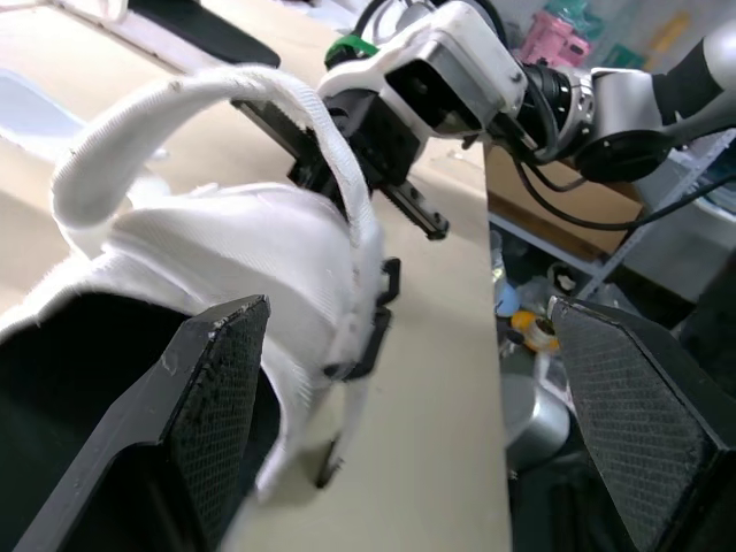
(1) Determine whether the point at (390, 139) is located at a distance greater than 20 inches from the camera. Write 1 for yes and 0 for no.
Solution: 0
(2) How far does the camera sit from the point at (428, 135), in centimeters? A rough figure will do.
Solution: Approximately 22 centimeters.
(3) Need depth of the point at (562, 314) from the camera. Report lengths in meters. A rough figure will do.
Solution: About 0.10 meters.
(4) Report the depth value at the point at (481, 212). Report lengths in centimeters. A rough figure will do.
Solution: Somewhere near 38 centimeters.
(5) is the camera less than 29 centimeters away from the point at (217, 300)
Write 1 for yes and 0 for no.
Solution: 1
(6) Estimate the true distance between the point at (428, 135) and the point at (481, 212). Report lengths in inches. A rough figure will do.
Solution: Just about 7 inches.
